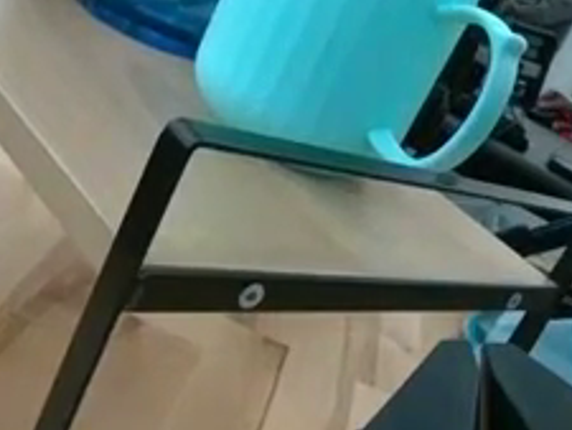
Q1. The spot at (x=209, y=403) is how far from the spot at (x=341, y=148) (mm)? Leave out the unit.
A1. 160

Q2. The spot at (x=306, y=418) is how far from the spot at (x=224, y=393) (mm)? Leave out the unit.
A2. 42

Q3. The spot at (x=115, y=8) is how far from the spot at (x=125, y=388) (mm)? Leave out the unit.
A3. 173

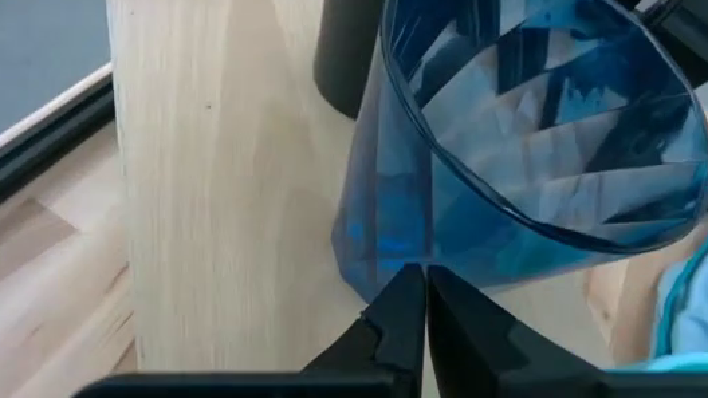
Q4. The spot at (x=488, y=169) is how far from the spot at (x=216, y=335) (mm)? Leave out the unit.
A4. 118

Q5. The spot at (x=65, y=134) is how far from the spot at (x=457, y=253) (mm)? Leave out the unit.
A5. 334

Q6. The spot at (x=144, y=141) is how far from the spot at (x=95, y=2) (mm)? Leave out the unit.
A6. 1626

